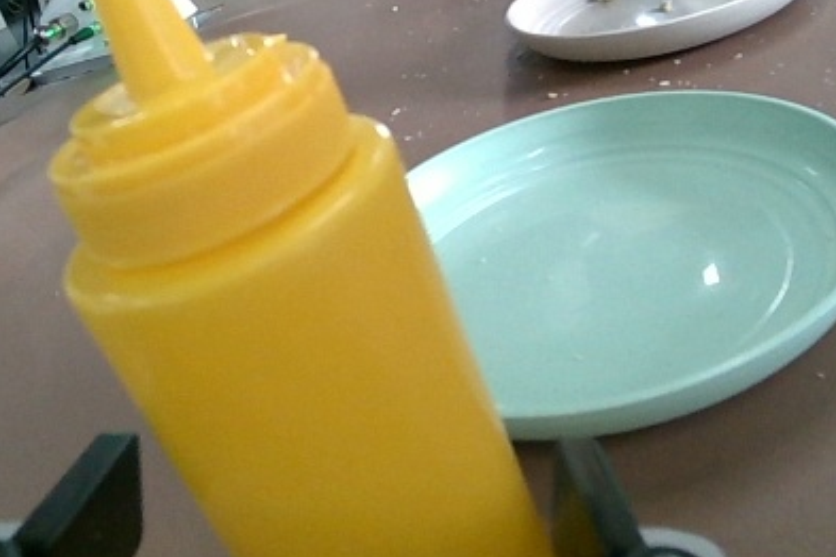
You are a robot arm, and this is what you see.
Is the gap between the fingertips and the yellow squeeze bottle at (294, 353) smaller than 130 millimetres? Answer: Yes.
